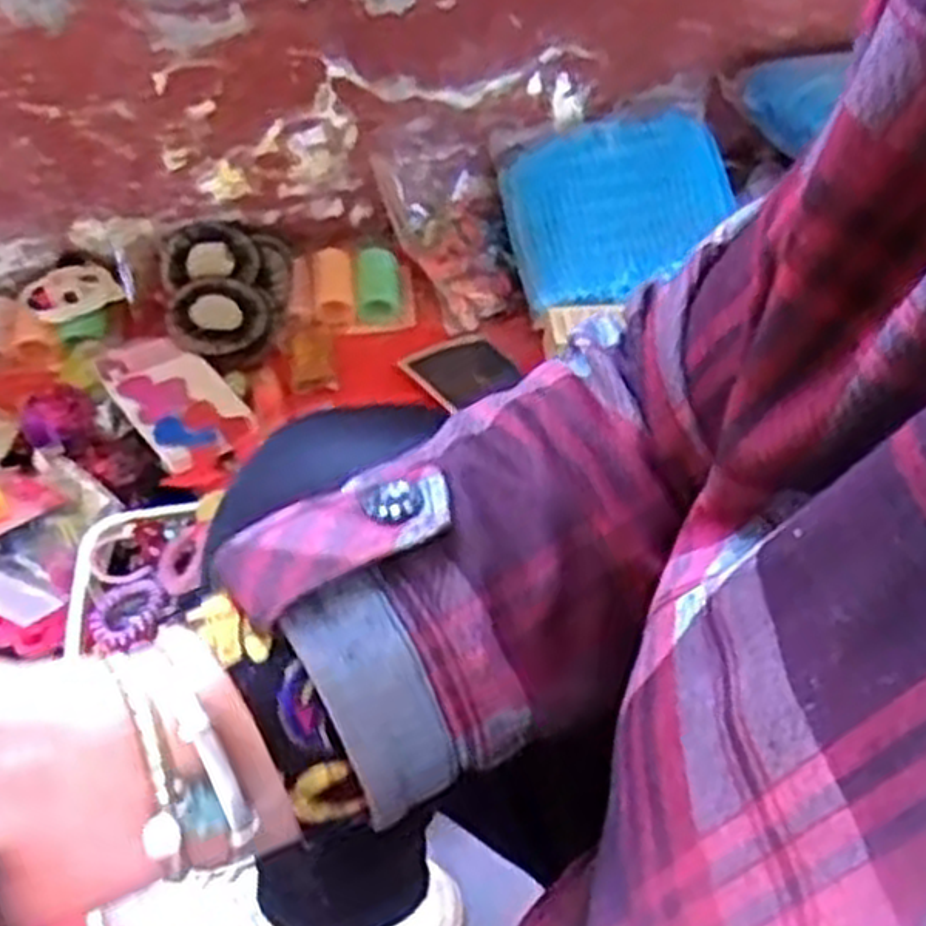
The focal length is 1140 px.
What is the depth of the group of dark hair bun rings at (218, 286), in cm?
108.8
